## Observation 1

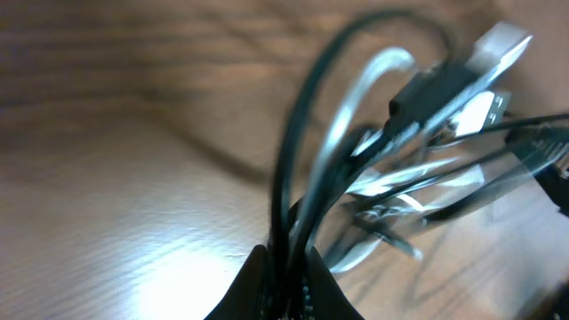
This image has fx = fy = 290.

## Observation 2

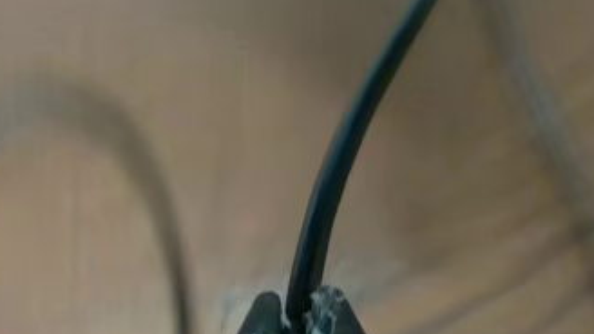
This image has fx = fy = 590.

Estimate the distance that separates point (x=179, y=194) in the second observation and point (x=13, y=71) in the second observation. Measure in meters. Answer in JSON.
{"value_m": 0.116}
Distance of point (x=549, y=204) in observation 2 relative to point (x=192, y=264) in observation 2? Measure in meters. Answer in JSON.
{"value_m": 0.171}
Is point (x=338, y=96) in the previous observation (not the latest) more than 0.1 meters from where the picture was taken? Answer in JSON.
{"value": true}
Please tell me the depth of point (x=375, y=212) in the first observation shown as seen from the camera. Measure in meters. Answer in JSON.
{"value_m": 0.242}
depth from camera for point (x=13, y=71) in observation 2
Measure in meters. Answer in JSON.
{"value_m": 0.309}
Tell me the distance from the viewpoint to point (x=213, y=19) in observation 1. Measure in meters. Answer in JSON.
{"value_m": 0.184}
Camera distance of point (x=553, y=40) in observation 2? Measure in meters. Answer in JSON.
{"value_m": 0.291}
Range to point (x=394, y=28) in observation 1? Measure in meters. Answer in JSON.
{"value_m": 0.255}
